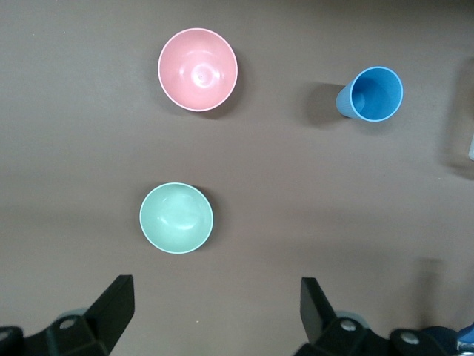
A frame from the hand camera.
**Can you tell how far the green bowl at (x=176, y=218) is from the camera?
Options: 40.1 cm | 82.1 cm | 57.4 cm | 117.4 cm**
57.4 cm

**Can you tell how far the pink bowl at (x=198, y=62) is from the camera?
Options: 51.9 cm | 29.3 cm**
51.9 cm

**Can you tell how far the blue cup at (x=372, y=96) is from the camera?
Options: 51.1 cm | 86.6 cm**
51.1 cm

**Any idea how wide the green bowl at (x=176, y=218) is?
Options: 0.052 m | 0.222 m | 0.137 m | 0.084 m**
0.137 m

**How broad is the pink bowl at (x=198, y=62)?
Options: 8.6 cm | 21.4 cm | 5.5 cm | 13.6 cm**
13.6 cm

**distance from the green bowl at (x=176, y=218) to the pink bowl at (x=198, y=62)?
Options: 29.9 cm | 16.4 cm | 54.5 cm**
29.9 cm

